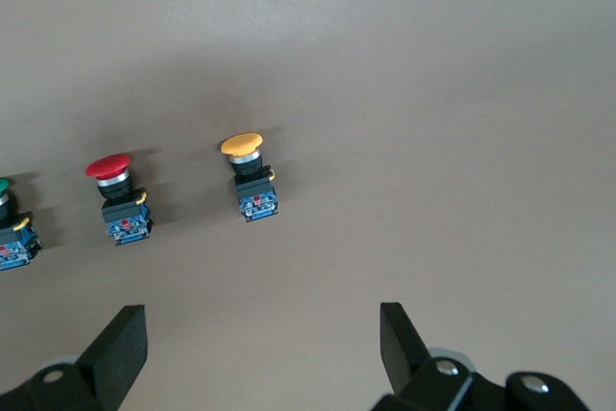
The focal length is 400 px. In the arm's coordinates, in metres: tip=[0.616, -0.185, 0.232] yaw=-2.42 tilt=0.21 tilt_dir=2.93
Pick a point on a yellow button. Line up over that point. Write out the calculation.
Yellow button: at (251, 175)
Going straight down, the gripper lands at: (245, 166)
Error right in the image ≈ 0.005 m
Error up in the image ≈ -0.011 m
Image right, in the arm's axes = (cos(yaw), sin(yaw)) = (cos(-2.42), sin(-2.42)) = (-0.751, -0.661)
Image up, in the arm's axes = (-sin(yaw), cos(yaw)) = (0.661, -0.751)
Move = error right × image right + error up × image up = 0.005 × (-0.751, -0.661) + (-0.011) × (0.661, -0.751) = (-0.011, 0.005) m
New position = tip + move = (0.616, -0.185) + (-0.011, 0.005) = (0.605, -0.180) m
Length of the move = √((-0.011)² + 0.005²) = 0.012 m
Lined up to begin with (within 0.02 m)? 0.012 < 0.02, so yes
